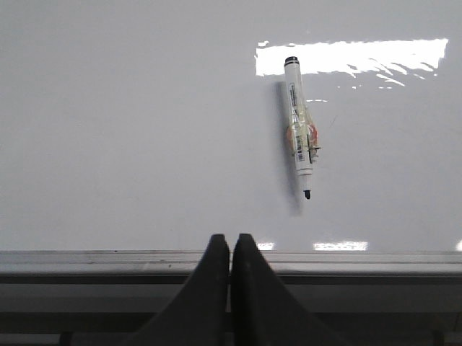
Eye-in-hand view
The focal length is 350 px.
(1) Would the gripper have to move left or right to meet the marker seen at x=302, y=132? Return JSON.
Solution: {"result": "right"}
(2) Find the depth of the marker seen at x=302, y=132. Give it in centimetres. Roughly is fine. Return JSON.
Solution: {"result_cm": 32}
